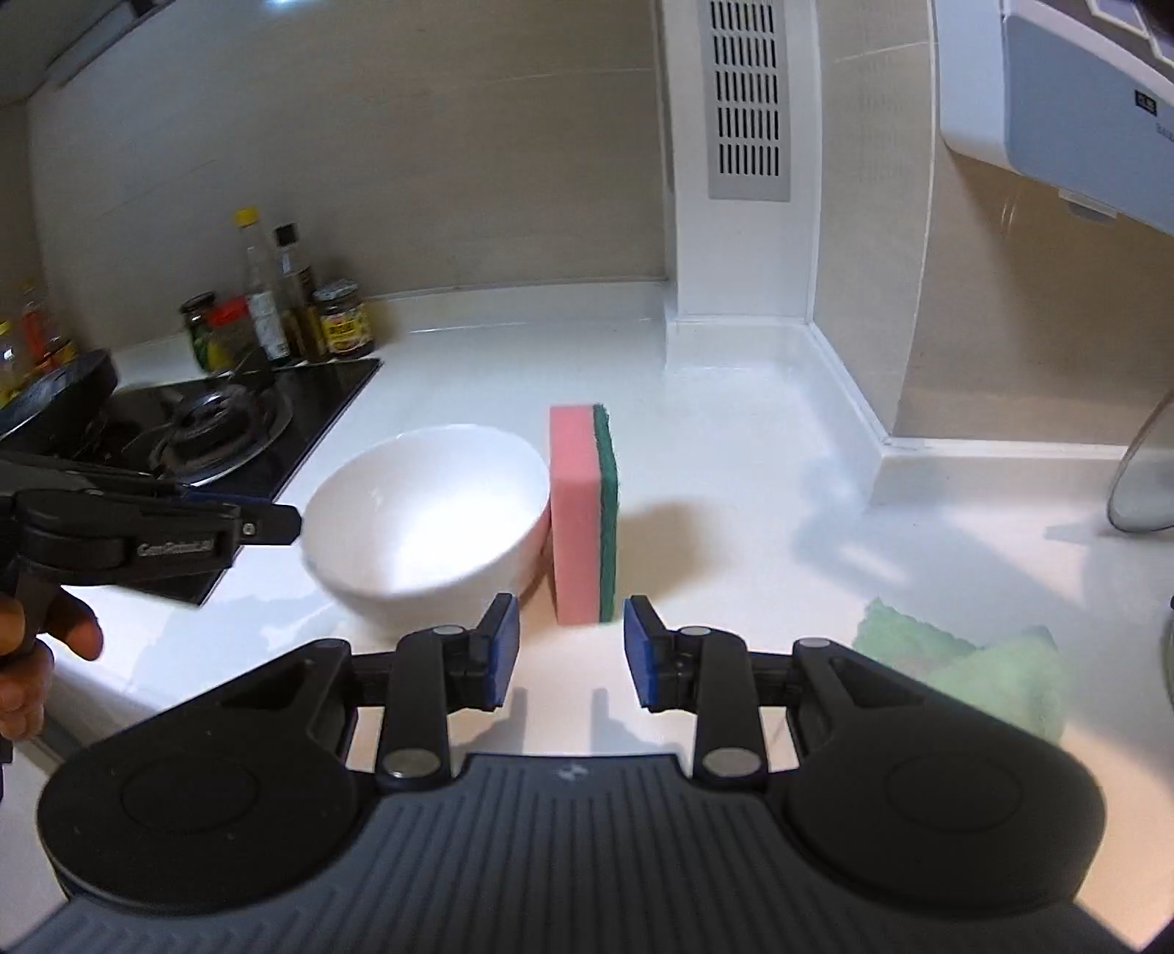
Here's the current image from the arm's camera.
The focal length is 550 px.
Prompt: Looking at the sponge at 585,481, how wide is it?
Response: 1.3 in

Prompt: Depth-wise, which is further back, the black gas hob at 307,398 or the sponge at 585,481?
Response: the black gas hob

Prompt: Ranking the white bowl at 434,521 and the green cloth at 1012,680 by distance from the camera, which comes out farther?
Response: the white bowl

Prompt: how long is the sponge at 585,481 actually, not in the image
Response: 5.1 in

